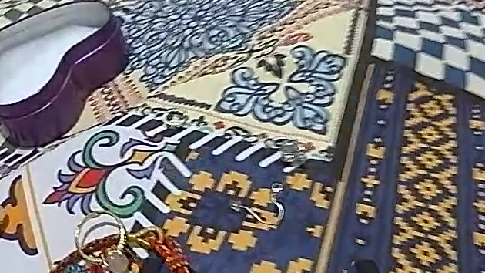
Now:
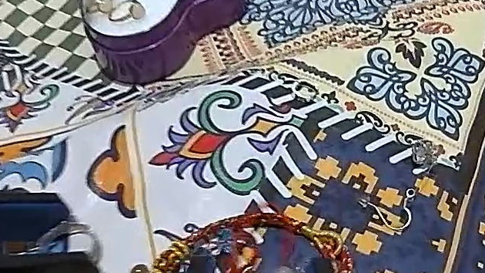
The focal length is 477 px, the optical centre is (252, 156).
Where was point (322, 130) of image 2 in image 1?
[194, 150]
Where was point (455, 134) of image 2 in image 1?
[323, 130]
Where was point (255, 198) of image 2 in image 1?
[137, 218]
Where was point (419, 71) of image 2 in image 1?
[282, 80]
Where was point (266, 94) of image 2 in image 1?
[141, 128]
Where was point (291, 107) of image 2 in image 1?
[164, 136]
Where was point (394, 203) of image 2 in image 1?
[268, 202]
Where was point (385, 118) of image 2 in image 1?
[253, 129]
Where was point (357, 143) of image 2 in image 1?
[228, 156]
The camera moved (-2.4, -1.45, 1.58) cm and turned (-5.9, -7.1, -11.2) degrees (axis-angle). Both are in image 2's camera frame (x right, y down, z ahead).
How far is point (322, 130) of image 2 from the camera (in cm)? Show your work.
Match in image 1: (194, 150)
Lens distortion: small
Corrected for the turn = (194, 150) rotated by (5.9, 7.1, 11.2) degrees = (260, 96)
Shift in x = 260 − 322 = -62 px
Pixels from centre = 260 − 252 = 8 px
Depth = (focal length × move right − pixels from centre × move ahead) ÷ shift = (477 × (-2.4) − 8 × 1.58) ÷ (-62) = (-1144.8 − 12.64) ÷ (-62) = -1157.44 ÷ (-62) = 18.7 cm
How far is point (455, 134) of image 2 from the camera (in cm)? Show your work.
Match in image 1: (323, 130)
Lens distortion: too large to triangulate
Estimated depth ≈ 18.4 cm
